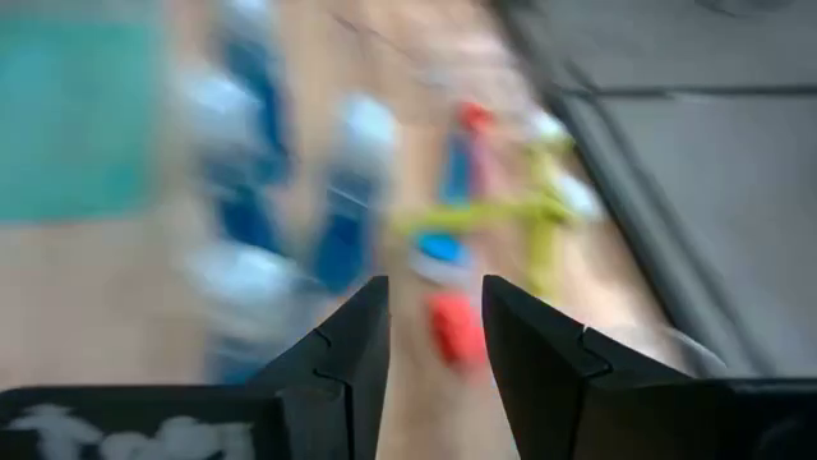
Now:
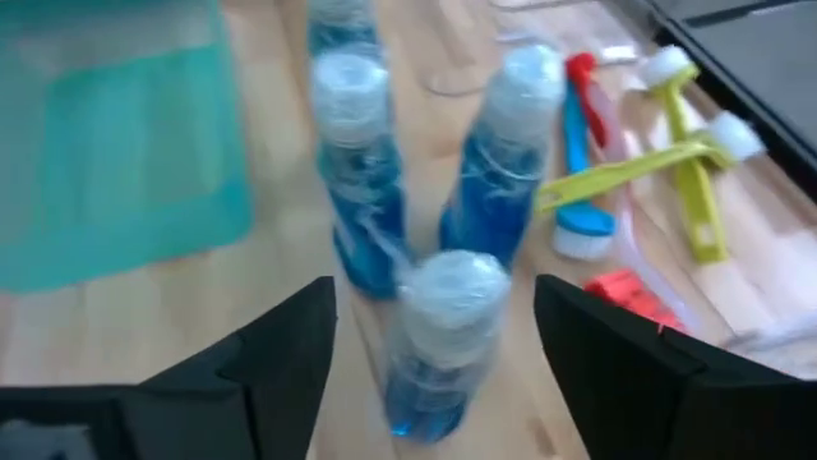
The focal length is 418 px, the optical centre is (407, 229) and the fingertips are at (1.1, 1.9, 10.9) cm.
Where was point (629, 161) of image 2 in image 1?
[489, 206]
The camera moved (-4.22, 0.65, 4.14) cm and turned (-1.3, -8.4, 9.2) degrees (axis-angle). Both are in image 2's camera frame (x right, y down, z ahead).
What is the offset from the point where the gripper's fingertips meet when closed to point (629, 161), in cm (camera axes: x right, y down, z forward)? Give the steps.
Same point in image 1: (489, 206)
Lens distortion: small
Without the rotation = (489, 206) rotated by (1.3, 8.4, -9.2) degrees = (549, 177)
Disparity in x = 549 - 629 = -80 px
Pixels from centre = 549 - 407 = 142 px
Depth = (focal length * move right - pixels from centre * move ahead) / disparity = (418 * (-4.22) - 142 * 4.14) / (-80) = (-1763.96 - 587.88) / (-80) = -2351.84 / (-80) = 29.4 cm
Right of the camera ≈ 15.8 cm
Down from the camera ≈ -4.8 cm
Offset = (right, down, depth) - fingertips = (15.8, -4.8, 29.4) - (1.1, 1.9, 10.9) = (14.7, -6.7, 18.5) cm
Between the fingers? no
